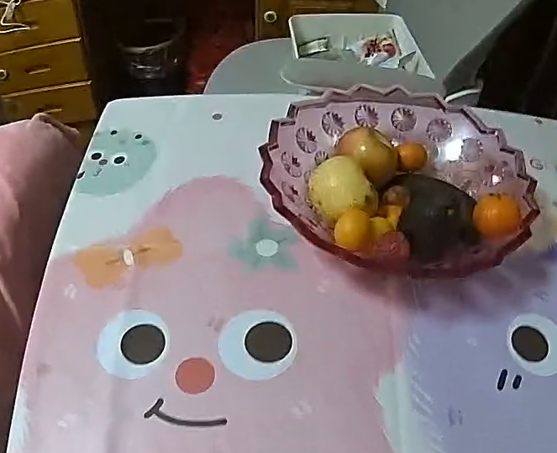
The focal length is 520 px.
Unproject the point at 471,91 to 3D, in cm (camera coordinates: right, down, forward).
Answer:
(31.0, -23.5, 80.2)

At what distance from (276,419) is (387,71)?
1.670 feet

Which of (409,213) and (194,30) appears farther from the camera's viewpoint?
(194,30)

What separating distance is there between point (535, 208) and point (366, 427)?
0.266 metres

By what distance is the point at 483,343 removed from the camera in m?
0.441

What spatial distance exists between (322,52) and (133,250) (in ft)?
2.373

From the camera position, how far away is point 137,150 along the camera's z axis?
2.010ft

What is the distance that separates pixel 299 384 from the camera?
1.367ft

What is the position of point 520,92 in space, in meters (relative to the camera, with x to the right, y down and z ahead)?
(0.541, -0.333, 1.083)

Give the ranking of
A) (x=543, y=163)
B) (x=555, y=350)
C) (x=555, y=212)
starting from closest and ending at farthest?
1. (x=555, y=350)
2. (x=555, y=212)
3. (x=543, y=163)

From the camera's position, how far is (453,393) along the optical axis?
1.341ft

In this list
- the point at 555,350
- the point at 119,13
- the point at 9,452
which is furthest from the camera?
the point at 119,13

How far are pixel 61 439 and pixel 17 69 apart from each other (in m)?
1.369

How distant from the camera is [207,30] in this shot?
1657 mm

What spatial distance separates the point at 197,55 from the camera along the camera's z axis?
5.541 ft

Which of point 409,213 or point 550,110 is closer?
point 409,213

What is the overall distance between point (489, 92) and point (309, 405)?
0.959 meters

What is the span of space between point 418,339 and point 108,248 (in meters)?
0.318

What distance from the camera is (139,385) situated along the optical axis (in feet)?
1.364

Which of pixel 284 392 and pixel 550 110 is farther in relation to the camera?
pixel 550 110

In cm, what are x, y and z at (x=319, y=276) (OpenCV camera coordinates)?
(3.9, 4.7, 49.0)

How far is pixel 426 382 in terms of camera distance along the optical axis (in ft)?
1.364

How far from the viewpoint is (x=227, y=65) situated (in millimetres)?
1095
